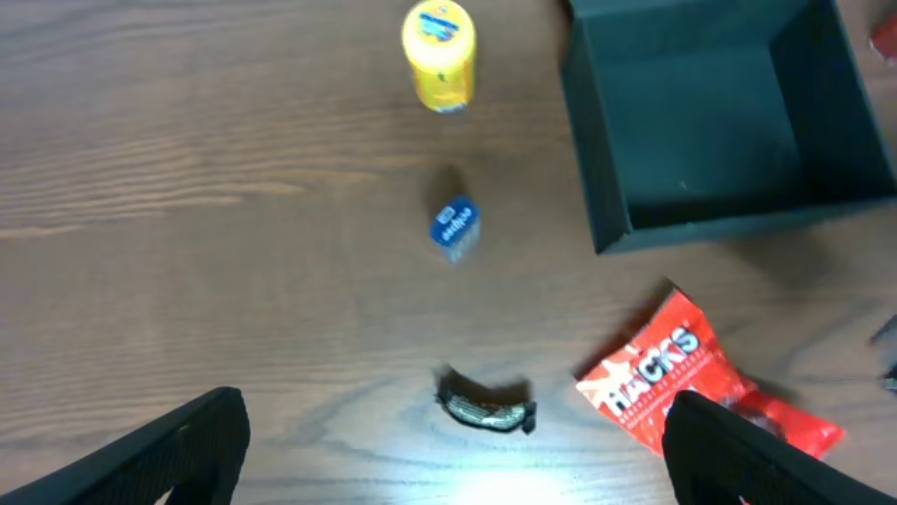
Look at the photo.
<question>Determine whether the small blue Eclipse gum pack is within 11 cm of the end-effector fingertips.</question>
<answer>nope</answer>
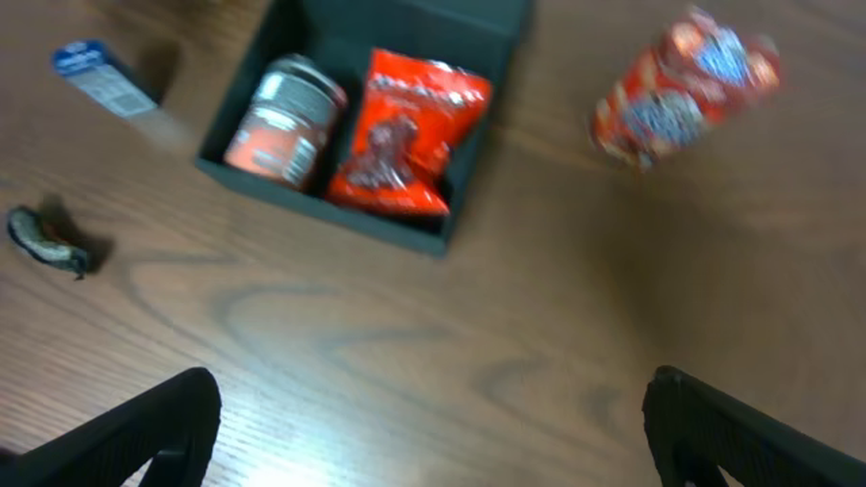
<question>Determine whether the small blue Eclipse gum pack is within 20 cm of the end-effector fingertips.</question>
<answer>nope</answer>
